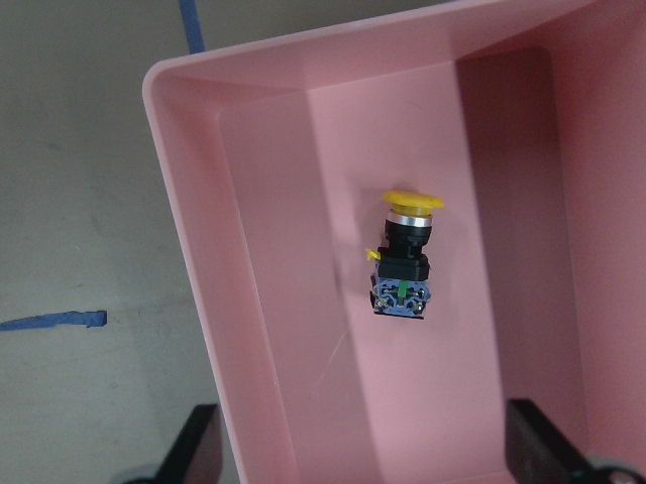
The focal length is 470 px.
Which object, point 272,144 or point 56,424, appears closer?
point 272,144

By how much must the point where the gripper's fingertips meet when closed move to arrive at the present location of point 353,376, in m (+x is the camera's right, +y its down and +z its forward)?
(0.009, 0.038, 0.175)

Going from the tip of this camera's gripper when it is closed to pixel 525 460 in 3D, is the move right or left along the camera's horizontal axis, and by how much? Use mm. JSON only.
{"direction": "right", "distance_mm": 44}

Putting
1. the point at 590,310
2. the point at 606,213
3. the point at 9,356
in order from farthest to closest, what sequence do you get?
the point at 9,356 → the point at 590,310 → the point at 606,213

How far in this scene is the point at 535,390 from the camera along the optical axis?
337mm

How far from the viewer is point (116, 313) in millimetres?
330

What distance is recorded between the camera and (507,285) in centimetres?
32.4

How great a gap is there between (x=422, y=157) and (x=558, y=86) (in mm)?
96

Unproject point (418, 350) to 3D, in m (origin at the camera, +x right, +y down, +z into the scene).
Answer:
(0.067, 0.076, 0.333)

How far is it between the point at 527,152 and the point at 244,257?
0.657 feet

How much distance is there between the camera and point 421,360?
33.4 cm

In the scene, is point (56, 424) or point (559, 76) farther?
point (56, 424)

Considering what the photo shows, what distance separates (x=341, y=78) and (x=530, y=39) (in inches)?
4.55

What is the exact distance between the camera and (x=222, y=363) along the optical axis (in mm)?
235

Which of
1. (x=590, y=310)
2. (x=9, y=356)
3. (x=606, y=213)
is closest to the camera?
(x=606, y=213)

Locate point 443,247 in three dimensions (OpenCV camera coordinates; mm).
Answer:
(81, 3, 320)

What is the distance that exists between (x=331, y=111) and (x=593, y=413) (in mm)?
281

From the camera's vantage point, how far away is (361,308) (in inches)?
12.87

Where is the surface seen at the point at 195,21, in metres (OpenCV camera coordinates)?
(-0.081, -0.140, 0.295)

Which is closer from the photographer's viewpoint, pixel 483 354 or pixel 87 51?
pixel 87 51

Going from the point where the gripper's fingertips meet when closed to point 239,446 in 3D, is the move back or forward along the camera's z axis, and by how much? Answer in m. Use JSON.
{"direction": "forward", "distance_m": 0.078}

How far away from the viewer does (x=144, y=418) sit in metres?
0.345

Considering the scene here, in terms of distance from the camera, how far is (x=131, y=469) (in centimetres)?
35.2

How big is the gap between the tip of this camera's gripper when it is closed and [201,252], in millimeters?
117

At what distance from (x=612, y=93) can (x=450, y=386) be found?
0.213 m

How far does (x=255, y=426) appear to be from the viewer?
0.896ft

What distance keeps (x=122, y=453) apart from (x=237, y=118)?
261mm
